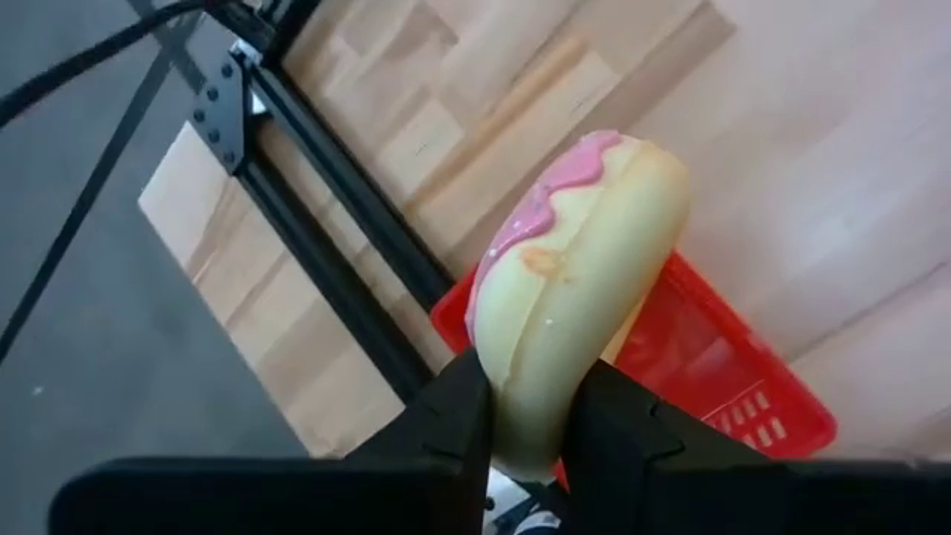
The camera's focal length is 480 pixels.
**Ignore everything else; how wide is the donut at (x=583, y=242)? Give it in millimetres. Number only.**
27

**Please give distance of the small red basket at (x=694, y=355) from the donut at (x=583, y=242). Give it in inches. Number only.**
7.4

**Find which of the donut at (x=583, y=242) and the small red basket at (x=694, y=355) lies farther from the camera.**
small red basket

